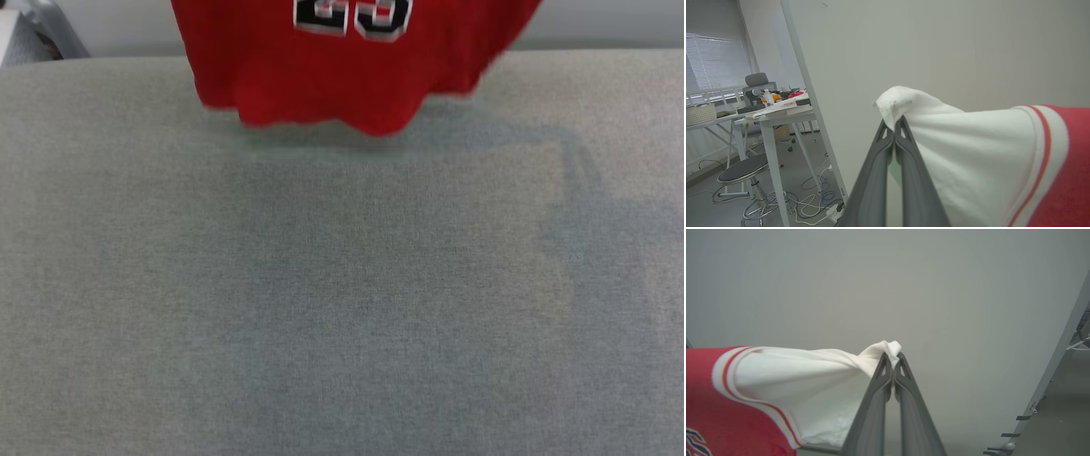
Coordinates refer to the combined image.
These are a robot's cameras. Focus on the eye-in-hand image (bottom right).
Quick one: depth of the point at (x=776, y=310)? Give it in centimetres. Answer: I'd say 37.8cm.
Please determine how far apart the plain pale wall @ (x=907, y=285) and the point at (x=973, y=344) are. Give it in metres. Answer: approx 0.210m
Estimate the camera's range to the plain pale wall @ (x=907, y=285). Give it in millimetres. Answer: Approximately 334mm.
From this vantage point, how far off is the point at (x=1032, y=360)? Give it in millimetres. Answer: Around 378mm.
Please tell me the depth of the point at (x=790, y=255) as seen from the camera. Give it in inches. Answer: Its depth is about 13.0in.
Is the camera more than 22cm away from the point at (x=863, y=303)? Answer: Yep.
